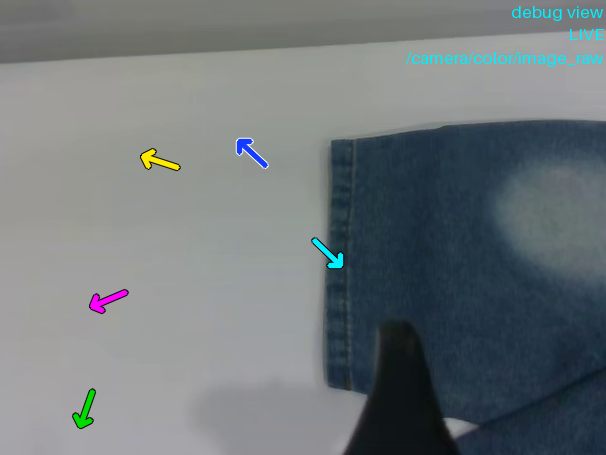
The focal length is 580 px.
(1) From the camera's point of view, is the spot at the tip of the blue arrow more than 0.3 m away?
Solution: yes
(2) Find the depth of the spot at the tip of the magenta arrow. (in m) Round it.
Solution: ~0.40 m
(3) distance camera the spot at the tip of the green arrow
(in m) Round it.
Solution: ~0.38 m
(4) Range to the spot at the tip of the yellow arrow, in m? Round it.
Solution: ~0.44 m
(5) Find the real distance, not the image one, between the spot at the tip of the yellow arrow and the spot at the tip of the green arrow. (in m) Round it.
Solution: ~0.19 m
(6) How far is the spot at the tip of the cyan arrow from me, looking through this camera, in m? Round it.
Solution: ~0.42 m
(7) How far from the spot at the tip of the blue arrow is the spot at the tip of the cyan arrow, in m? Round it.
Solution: ~0.13 m
